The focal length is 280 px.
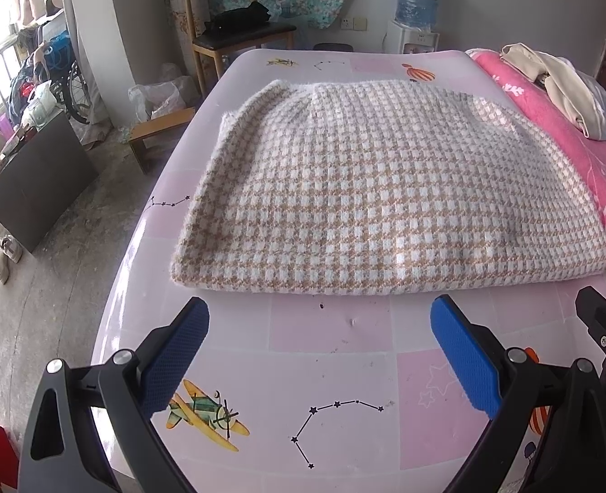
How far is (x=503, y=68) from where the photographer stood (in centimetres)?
42.7

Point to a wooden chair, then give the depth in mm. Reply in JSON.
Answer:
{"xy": [234, 38], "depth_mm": 873}

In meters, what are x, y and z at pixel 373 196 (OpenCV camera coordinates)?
(0.059, -0.042, 0.228)

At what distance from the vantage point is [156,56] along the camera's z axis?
1152 millimetres

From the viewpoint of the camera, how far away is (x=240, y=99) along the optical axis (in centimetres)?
41.6

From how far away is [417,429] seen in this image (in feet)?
0.539

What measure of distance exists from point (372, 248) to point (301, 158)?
0.343 feet

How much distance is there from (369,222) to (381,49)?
70.82 inches

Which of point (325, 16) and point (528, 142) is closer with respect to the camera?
point (528, 142)

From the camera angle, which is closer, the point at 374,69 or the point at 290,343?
the point at 290,343

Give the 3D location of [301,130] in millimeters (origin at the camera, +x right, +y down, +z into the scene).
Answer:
(-3, -120, 271)

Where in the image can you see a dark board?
(37, 179)

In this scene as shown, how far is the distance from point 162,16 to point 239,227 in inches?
66.84

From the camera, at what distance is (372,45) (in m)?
1.423

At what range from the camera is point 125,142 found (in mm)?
1198

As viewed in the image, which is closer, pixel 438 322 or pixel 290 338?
pixel 438 322

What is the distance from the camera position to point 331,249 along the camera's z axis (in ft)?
0.752

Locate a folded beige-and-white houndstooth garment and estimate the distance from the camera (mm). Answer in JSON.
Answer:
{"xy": [382, 188], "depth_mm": 228}

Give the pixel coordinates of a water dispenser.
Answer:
[416, 11]

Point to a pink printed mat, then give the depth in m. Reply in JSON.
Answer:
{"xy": [328, 392], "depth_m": 0.188}

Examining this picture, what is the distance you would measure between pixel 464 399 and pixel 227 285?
21.1 cm

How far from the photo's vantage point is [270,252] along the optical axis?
0.227 m
